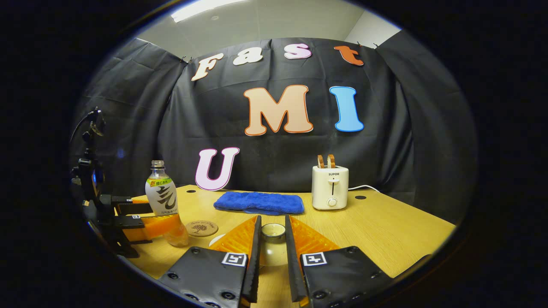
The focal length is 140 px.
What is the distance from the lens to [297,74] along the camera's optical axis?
76.1 centimetres

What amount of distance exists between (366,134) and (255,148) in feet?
2.273

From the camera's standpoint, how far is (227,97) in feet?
2.837

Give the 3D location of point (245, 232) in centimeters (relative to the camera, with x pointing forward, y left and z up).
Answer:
(10.7, 2.7, -7.9)

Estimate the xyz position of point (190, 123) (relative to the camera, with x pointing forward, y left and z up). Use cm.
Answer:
(96.1, 71.0, 32.2)

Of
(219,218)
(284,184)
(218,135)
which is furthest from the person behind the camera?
(218,135)

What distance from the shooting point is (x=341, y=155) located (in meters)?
0.726

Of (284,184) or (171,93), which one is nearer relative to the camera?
(284,184)

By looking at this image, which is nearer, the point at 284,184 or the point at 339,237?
the point at 339,237

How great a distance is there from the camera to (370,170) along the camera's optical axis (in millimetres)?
673

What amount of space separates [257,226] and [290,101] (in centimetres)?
79.7

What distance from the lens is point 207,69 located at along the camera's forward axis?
0.922m

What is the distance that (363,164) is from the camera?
68.4 cm

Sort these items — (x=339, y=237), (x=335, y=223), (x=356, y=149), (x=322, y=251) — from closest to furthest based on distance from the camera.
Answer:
1. (x=322, y=251)
2. (x=339, y=237)
3. (x=335, y=223)
4. (x=356, y=149)

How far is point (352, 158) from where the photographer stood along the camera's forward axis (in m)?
0.704

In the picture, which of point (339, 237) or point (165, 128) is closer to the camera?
point (339, 237)

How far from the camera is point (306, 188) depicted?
78.1cm

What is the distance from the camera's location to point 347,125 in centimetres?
71.0

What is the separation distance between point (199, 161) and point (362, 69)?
1.491m

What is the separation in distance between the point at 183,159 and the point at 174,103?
0.645 m

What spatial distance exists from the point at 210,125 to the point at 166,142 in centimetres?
50.0

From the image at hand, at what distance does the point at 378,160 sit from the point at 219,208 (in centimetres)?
89.1

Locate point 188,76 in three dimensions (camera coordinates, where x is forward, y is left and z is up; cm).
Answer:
(96.1, 89.4, 94.6)
